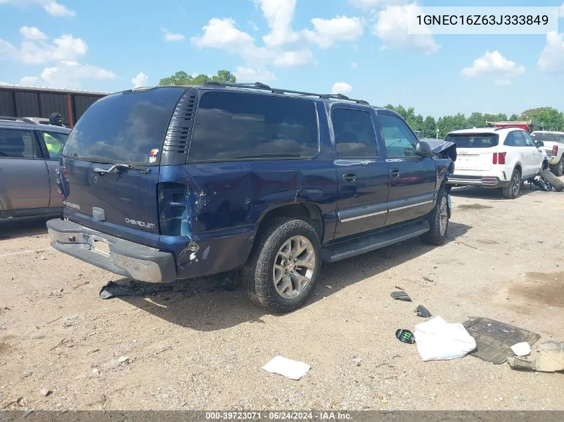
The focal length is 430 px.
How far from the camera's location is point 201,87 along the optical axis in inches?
135

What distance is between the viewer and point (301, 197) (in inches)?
156

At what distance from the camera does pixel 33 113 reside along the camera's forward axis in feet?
52.6

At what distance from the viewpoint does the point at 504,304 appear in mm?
4258

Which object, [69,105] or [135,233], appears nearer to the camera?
[135,233]

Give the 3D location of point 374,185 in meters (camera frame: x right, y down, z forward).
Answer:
(1.04, -0.28, 4.82)

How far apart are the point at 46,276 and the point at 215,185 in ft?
9.24

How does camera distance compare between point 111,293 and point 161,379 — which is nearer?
point 161,379

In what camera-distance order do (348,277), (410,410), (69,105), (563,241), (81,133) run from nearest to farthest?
(410,410) → (81,133) → (348,277) → (563,241) → (69,105)

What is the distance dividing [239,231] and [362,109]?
2.42 m

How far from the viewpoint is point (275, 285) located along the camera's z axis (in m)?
3.84

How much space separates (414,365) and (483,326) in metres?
0.99

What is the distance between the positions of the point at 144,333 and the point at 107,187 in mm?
1235

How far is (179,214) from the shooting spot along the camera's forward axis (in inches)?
124

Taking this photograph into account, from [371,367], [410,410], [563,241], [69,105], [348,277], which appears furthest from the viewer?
[69,105]

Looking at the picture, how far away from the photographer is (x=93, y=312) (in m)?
3.90

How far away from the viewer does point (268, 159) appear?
3.73m

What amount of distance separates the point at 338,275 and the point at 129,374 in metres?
2.73

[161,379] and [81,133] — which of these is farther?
[81,133]

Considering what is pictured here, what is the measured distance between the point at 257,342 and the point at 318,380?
67cm

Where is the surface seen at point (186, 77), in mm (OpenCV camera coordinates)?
(-14737, -20611, 66312)

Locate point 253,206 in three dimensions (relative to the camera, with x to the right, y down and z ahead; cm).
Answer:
(-24, -4, 352)

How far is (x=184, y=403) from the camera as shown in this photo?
2643mm
